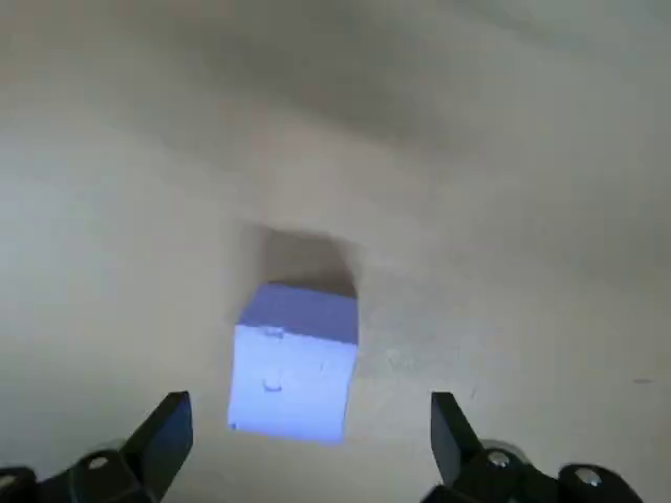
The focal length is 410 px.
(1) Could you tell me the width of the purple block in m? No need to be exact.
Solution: Approximately 0.05 m.
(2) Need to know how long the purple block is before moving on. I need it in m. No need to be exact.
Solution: Approximately 0.08 m.
